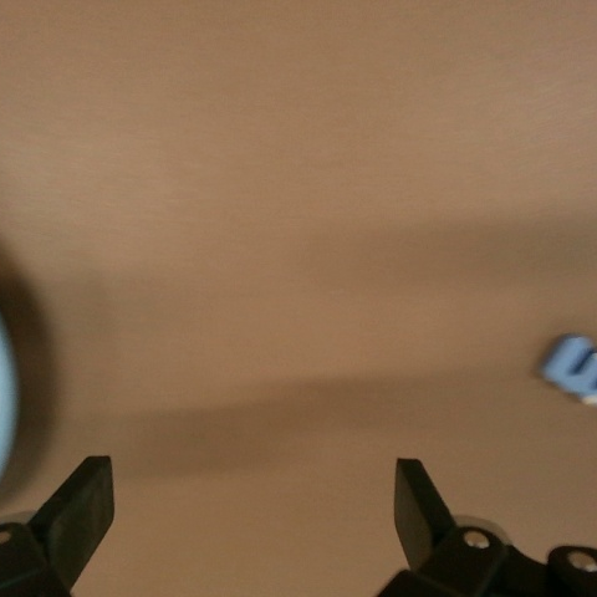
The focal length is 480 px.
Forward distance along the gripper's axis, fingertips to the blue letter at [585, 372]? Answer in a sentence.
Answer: Ignoring sideways offset, the blue letter at [585, 372] is ahead of the fingertips along the gripper's pointing direction by 6.8 centimeters.
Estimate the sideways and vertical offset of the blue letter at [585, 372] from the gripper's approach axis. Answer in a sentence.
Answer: To center the blue letter at [585, 372] on the tool axis, the gripper moves 15.5 centimeters to the right and 2.3 centimeters up.
